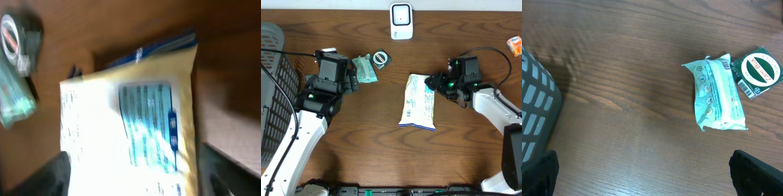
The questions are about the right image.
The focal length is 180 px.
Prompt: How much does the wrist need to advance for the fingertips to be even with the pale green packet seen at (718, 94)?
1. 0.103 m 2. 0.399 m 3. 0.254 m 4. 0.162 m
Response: 4

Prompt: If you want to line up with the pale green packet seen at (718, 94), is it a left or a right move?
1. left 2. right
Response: 2

